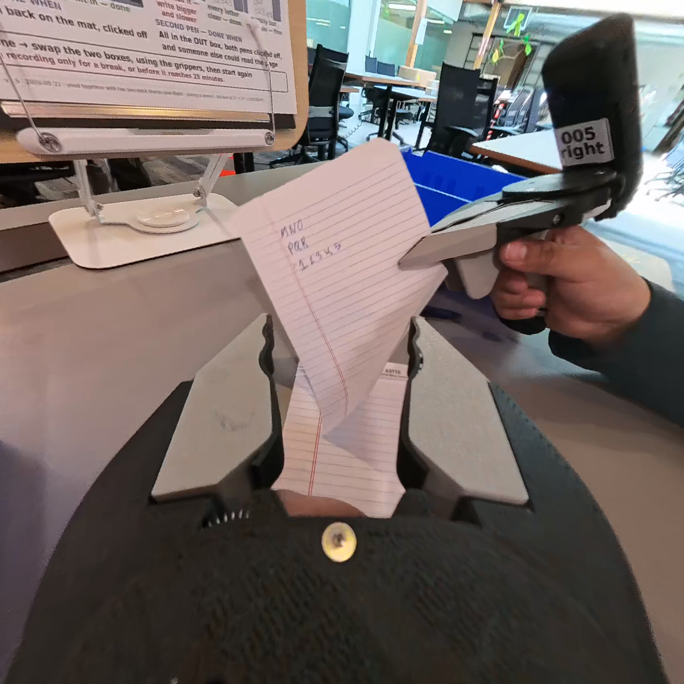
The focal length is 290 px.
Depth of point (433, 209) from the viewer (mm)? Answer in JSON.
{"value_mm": 337}
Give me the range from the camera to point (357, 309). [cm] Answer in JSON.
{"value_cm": 21.4}
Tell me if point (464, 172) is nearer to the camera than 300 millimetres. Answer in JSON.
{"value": false}
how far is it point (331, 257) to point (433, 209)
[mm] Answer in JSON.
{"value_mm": 201}
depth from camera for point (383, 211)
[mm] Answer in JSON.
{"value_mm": 199}
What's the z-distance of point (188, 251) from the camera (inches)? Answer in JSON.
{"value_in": 14.0}
